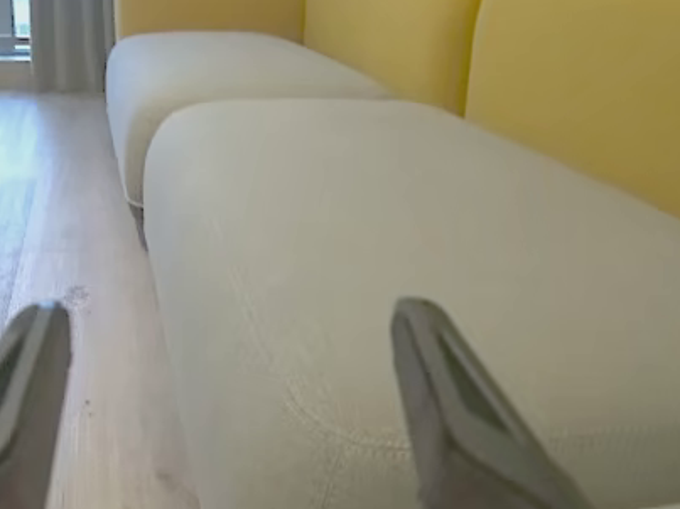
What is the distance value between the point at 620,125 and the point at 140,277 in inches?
35.95

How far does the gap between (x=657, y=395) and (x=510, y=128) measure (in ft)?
3.076

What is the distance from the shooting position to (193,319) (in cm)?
85.1

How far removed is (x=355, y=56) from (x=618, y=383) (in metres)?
1.719

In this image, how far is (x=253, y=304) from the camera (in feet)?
2.358

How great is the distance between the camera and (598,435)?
1.885ft

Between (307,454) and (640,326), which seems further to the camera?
(640,326)

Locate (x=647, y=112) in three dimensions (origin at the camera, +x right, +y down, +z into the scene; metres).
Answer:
(0.396, -0.186, 1.135)

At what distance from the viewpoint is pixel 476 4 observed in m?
1.652

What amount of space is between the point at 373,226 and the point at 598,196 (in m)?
0.325

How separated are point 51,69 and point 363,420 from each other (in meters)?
3.228

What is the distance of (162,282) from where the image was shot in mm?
1094

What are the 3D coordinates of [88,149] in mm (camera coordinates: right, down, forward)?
(-787, -332, 2501)

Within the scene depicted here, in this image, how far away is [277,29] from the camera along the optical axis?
2.690m

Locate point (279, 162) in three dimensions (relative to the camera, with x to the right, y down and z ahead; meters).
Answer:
(-0.080, -0.118, 1.054)

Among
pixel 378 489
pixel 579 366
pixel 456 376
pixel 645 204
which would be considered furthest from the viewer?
pixel 645 204

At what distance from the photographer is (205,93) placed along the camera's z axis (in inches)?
64.26

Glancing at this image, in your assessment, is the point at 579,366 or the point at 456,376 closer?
the point at 456,376

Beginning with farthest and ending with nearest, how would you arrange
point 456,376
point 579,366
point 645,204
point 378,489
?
point 645,204 > point 579,366 > point 378,489 > point 456,376

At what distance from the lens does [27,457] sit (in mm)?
81

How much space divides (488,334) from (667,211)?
0.554 m

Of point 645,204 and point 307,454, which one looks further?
point 645,204

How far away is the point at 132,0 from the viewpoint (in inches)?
102.81
